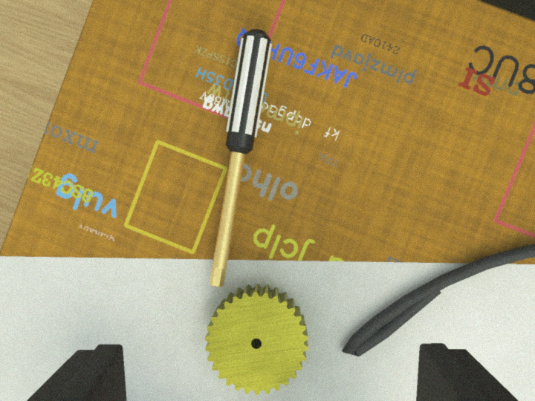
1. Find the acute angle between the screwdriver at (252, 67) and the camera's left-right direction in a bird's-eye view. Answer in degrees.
81°.
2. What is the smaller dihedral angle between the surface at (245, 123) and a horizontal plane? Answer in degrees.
6°.
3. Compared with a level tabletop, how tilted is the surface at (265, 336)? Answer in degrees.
0°.
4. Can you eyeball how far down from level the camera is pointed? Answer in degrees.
87°.
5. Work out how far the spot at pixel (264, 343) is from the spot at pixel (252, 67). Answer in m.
0.14 meters.
